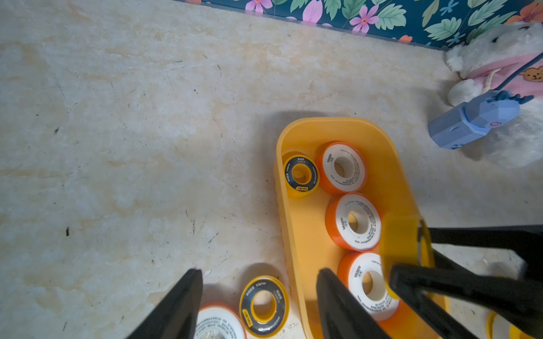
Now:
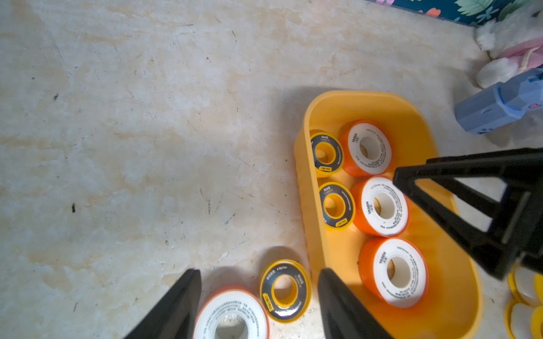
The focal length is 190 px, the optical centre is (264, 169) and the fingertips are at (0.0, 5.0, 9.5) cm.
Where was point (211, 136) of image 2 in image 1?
[197, 160]
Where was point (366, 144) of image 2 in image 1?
[342, 163]
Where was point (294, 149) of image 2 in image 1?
[273, 171]
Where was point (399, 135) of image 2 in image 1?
[371, 155]
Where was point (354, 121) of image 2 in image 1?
[329, 142]
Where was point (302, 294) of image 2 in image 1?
[281, 309]
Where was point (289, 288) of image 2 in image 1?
[269, 304]
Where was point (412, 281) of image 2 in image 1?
[387, 294]
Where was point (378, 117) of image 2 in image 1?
[351, 138]
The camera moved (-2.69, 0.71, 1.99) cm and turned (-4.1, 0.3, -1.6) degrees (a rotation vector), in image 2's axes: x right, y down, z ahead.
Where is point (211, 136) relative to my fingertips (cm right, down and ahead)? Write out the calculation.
In image 1: (197, 160)
Lens distortion: small
With the camera's turn undone = (197, 160) rotated by (4.1, -0.3, 1.6) degrees = (196, 144)
Parallax in x = 196 - 211 = -15 px
Pixels from centre = 196 - 264 = -68 px
Depth = (focal length * move right - pixels from centre * move ahead) / parallax = (190 * (-2.69) - (-68) * 1.99) / (-15) = (-511.1 - (-135.32)) / (-15) = -375.78 / (-15) = 25.1 cm
Right of the camera ~ -6.9 cm
Down from the camera ~ -4.1 cm
From the fingertips = (right, down, depth) - fingertips = (-6.9, -4.1, 25.1) - (0.0, 5.0, 9.5) = (-6.9, -9.1, 15.6) cm
Is that point where the fingertips would close? no
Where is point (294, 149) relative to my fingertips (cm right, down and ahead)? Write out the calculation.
In image 1: (273, 171)
Lens distortion: small
With the camera's turn undone = (273, 171) rotated by (4.1, -0.3, 1.6) degrees = (272, 158)
Parallax in x = 272 - 294 = -22 px
Pixels from centre = 272 - 264 = 8 px
Depth = (focal length * move right - pixels from centre * move ahead) / parallax = (190 * (-2.69) - 8 * 1.99) / (-22) = (-511.1 - 15.92) / (-22) = -527.02 / (-22) = 24.0 cm
Right of the camera ~ 3.8 cm
Down from the camera ~ -2.3 cm
From the fingertips = (right, down, depth) - fingertips = (3.8, -2.3, 24.0) - (0.0, 5.0, 9.5) = (3.8, -7.3, 14.5) cm
Is that point where the fingertips would close? no
